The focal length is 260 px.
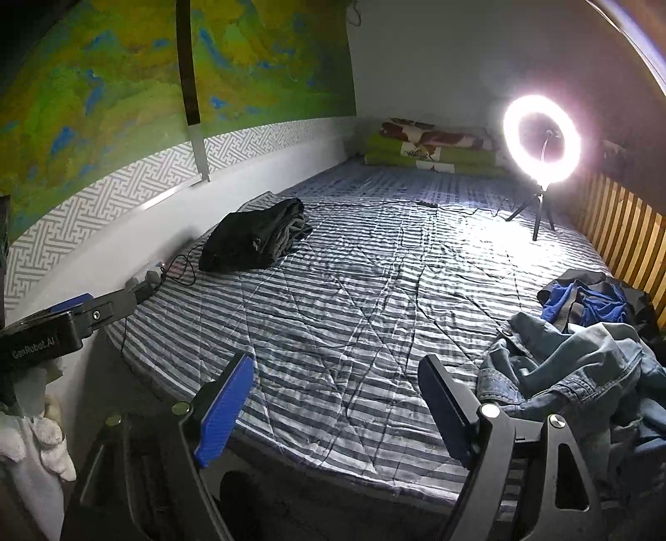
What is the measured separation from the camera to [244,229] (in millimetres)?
665

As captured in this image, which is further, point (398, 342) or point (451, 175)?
point (451, 175)

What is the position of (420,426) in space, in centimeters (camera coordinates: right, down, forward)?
(11.8, 18.2, 29.0)

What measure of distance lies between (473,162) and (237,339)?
1.50 metres

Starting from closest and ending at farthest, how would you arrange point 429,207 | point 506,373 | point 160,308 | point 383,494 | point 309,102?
point 383,494, point 506,373, point 160,308, point 429,207, point 309,102

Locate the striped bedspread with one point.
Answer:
(366, 300)

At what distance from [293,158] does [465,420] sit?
4.378 feet

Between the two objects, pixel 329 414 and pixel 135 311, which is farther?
pixel 135 311

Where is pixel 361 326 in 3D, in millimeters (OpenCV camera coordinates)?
(53, 67, 448)

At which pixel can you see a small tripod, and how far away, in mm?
(538, 216), 597 mm

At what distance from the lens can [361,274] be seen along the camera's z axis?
562mm

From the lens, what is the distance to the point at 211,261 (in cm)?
65.2

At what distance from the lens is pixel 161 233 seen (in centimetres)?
71.0

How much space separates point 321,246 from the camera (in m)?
0.68

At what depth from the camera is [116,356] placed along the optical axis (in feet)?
1.43

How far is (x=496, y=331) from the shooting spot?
0.38 meters

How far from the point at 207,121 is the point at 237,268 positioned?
21.62 inches

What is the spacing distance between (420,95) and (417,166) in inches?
26.50

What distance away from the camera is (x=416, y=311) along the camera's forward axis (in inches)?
17.91
